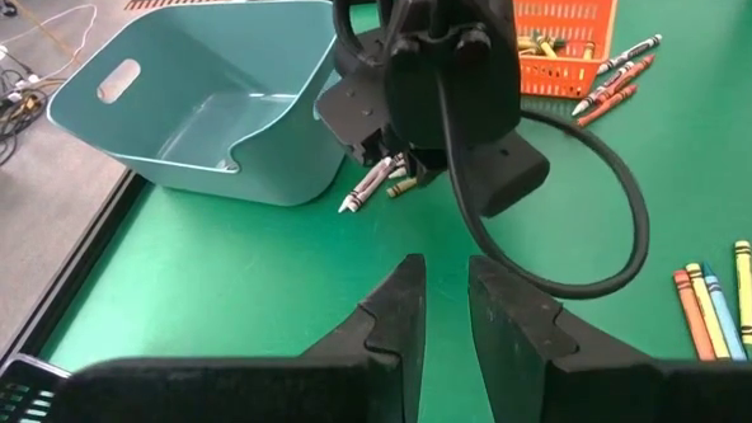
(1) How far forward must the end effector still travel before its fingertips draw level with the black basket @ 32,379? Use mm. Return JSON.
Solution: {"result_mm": 153}
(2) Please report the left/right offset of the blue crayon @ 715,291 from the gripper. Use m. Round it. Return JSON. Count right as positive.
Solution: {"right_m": 0.20}
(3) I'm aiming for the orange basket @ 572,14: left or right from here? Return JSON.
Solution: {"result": "right"}
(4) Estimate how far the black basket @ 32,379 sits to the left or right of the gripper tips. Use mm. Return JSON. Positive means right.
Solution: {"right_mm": -304}
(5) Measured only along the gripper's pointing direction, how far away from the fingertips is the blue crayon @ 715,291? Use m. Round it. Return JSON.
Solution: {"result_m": 0.15}
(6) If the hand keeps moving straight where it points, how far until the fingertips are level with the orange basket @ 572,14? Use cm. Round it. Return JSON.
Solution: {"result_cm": 39}
